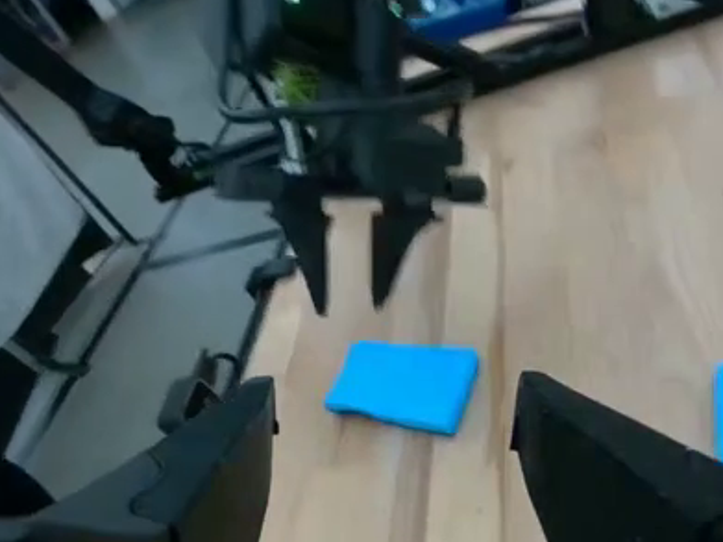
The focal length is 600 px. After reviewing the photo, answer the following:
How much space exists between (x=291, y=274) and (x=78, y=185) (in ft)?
8.204

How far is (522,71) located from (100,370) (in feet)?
6.592

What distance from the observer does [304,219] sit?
0.375 m

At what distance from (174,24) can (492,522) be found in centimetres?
551.9

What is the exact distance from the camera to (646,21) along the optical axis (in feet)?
2.063

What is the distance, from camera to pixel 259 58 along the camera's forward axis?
1.083 feet

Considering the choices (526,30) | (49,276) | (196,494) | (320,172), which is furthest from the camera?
(49,276)

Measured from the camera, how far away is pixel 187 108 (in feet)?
12.186

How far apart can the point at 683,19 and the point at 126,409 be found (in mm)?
1890

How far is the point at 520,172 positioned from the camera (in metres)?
0.568

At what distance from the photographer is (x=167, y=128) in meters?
0.836

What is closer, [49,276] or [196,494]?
[196,494]

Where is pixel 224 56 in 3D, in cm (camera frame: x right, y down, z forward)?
(-7.8, -12.1, 33.6)

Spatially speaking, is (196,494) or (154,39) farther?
(154,39)

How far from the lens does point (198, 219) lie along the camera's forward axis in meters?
2.799

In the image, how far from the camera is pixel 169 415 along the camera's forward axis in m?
0.456

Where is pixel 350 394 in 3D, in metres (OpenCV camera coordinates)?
(-0.009, 0.091, 0.434)

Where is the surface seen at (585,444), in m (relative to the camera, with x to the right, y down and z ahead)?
(0.030, 0.023, 0.080)

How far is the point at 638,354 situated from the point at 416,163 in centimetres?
18.6

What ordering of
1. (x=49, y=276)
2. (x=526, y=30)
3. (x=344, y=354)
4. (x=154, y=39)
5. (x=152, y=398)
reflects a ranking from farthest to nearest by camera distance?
(x=154, y=39) > (x=49, y=276) > (x=152, y=398) > (x=526, y=30) > (x=344, y=354)

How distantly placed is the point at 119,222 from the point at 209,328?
1192mm

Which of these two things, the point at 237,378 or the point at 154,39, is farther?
the point at 154,39

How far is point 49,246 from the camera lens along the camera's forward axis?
8.121 feet
